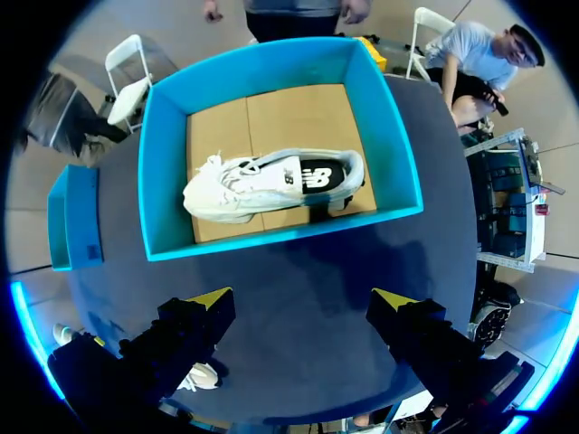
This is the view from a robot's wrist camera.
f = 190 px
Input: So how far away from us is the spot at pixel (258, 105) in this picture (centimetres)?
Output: 32.9 cm
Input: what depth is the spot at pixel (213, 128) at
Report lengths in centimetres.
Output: 32.7 cm
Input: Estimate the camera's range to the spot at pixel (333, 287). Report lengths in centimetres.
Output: 34.4 cm
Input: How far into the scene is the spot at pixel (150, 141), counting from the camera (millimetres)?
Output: 210 mm
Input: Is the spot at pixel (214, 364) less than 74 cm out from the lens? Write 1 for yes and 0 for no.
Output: 1
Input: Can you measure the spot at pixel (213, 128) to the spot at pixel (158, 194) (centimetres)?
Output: 18.1 cm
